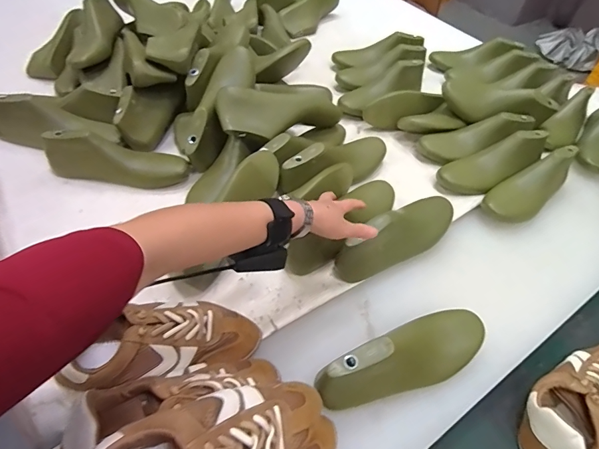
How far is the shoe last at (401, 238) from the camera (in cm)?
63.7
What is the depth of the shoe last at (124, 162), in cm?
70.3
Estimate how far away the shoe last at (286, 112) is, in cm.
73.2
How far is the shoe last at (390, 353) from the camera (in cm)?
49.5
